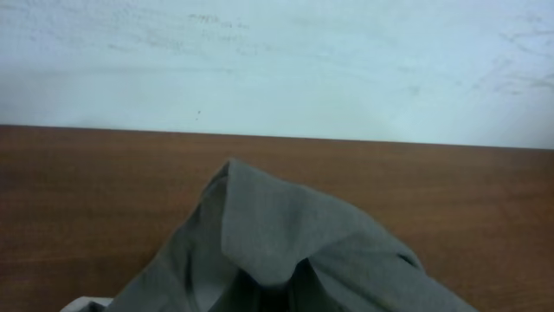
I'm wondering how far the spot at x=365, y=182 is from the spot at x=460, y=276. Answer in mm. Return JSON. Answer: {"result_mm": 151}
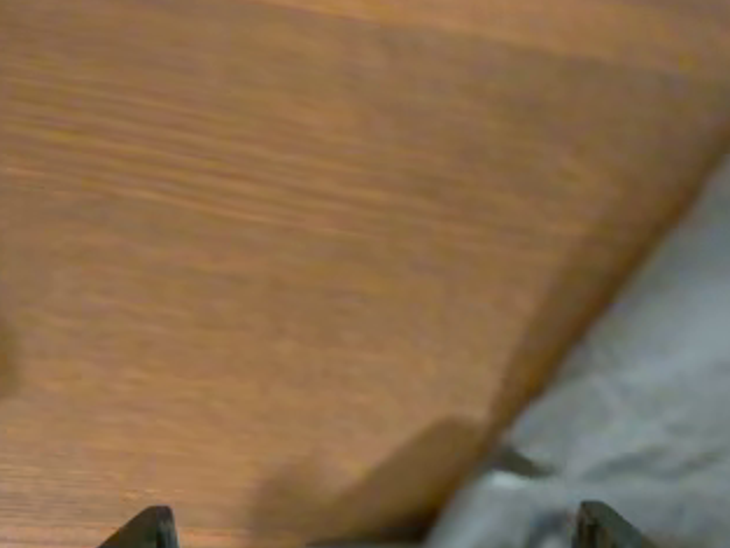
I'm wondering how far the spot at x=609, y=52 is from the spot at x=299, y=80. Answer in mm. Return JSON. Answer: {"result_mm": 155}
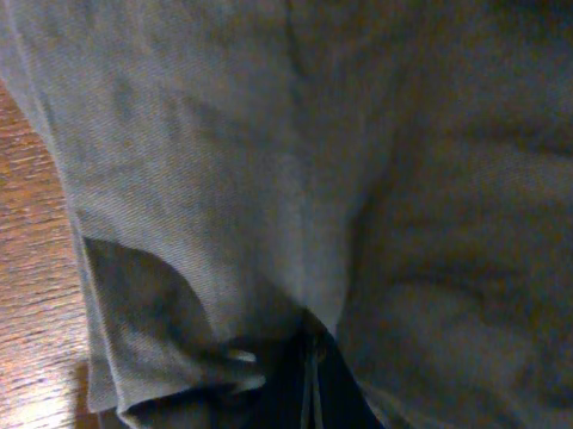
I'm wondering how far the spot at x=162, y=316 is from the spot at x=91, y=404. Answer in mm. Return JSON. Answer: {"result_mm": 32}
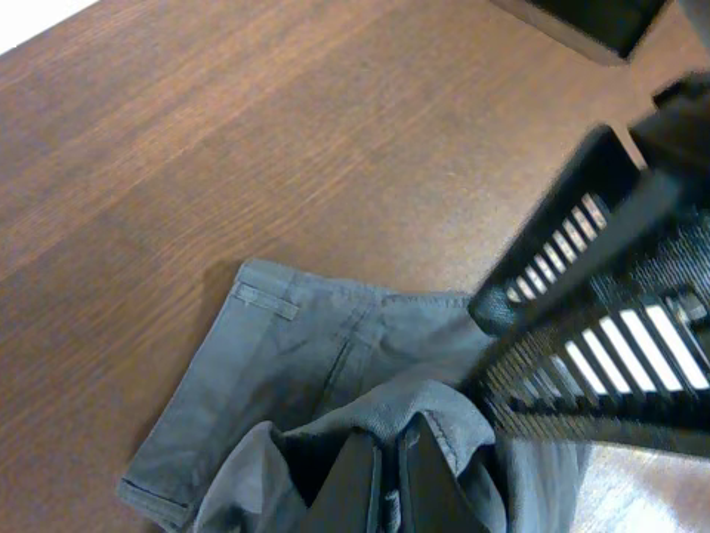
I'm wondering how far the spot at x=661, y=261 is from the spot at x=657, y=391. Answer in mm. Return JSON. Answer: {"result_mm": 32}
